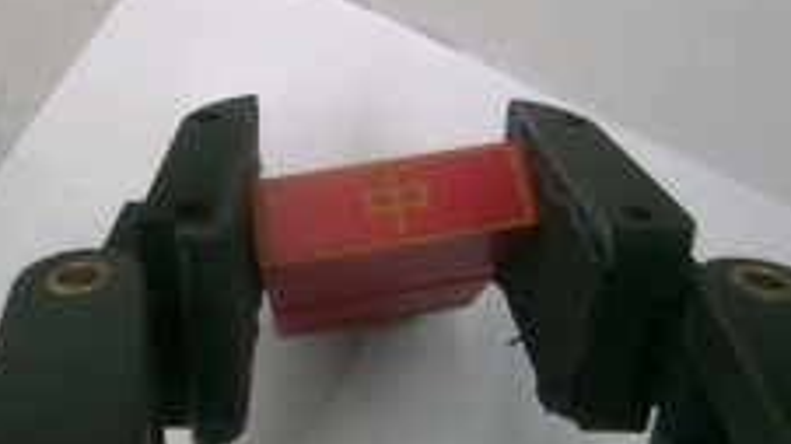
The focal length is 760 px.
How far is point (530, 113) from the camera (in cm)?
9.5
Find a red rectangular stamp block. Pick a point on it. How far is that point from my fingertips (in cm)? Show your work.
Where the fingertips would meet: pixel (362, 201), depth ≈ 10.8 cm
Red rectangular stamp block: pixel (393, 235), depth ≈ 7.8 cm
Forward = object depth - fingertip depth = 7.8 - 10.8 = -3.0 cm
Right of the fingertips ≈ 0.2 cm
Down from the fingertips ≈ 0.5 cm
Straight-line distance = √(forward² + right² + down²) = √((-3.0)² + 0.2² + 0.5²) = 3.0 cm
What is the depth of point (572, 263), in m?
0.077
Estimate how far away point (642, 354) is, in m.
0.076
